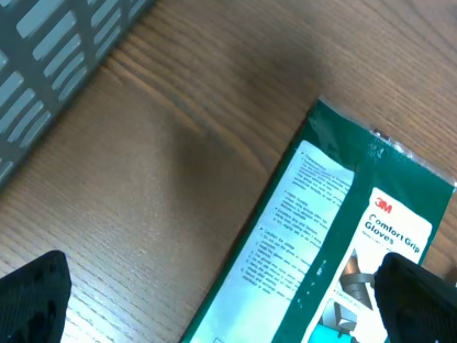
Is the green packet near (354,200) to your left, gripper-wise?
no
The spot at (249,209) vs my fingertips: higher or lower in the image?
higher
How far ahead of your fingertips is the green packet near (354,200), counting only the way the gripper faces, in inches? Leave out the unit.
6.4
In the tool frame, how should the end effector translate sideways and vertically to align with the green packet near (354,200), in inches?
right 4.2, then down 3.6
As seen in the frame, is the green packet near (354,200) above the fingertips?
yes
